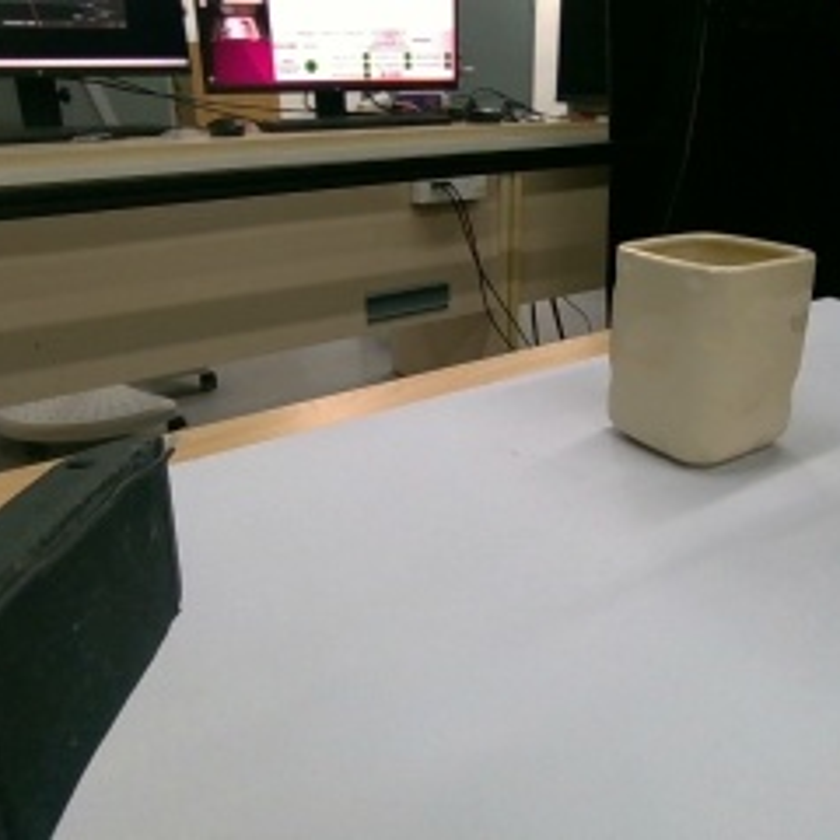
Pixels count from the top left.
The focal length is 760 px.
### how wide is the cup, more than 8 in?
no

